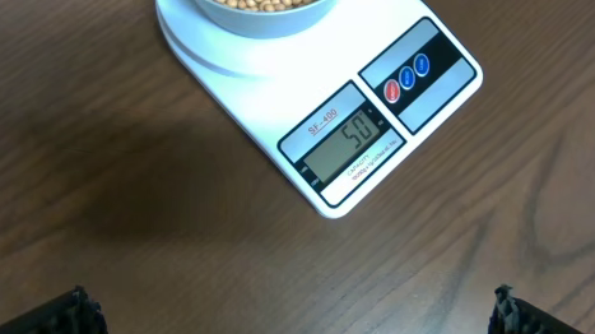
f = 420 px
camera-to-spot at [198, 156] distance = 279 millimeters
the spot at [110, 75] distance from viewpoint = 290 millimeters
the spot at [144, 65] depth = 293 millimeters
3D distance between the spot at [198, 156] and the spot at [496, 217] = 206 millimeters
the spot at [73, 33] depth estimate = 296 millimeters
